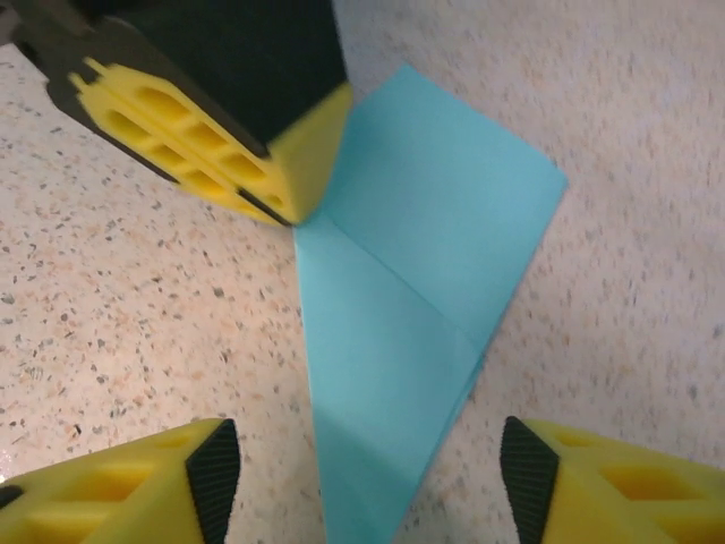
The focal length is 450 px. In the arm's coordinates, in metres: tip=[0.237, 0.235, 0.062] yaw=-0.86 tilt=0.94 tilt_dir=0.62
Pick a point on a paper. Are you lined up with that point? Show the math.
Paper: pixel (416, 248)
Spot straight below the gripper: (348, 463)
Offset right in the picture ≈ 0.026 m
Offset up in the picture ≈ 0.081 m
Picture right, in the arm's axes = (cos(yaw), sin(yaw)) = (cos(-0.86), sin(-0.86)) = (0.652, -0.758)
Picture up, in the arm's axes = (-sin(yaw), cos(yaw)) = (0.758, 0.652)
Move = offset right * picture right + offset up * picture up = 0.026 * (0.652, -0.758) + 0.081 * (0.758, 0.652) = (0.078, 0.033) m
New position = tip + move = (0.237, 0.235) + (0.078, 0.033) = (0.315, 0.268) m
Length of the move = sqrt(0.078^2 + 0.033^2) = 0.085 m
Lined up (within 0.02 m)? 0.085 >= 0.02, so no
